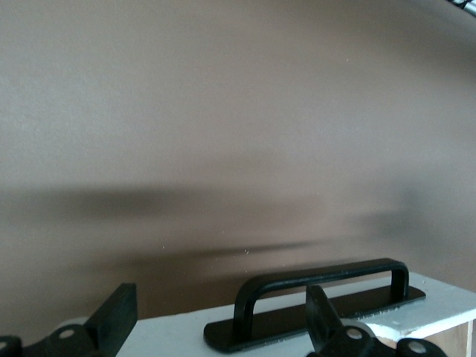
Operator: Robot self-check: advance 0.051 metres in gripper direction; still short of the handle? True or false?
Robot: false
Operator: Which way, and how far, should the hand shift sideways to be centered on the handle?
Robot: right 0.02 metres
